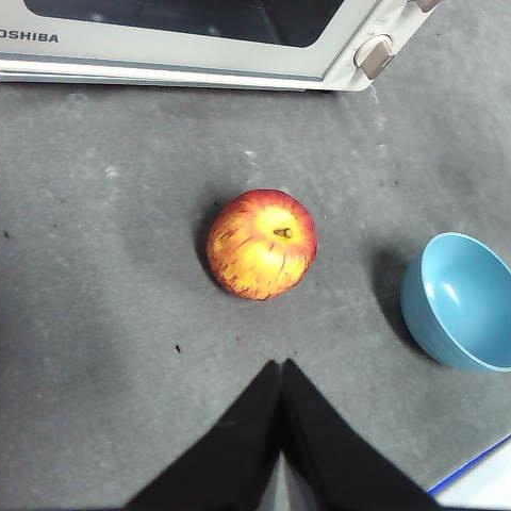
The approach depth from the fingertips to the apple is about 187 mm.
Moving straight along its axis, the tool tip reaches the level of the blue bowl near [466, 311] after 299 mm.
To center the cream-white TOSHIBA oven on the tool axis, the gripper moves 43 mm right and 96 mm up.
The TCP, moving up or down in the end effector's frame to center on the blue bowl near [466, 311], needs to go 135 mm down.
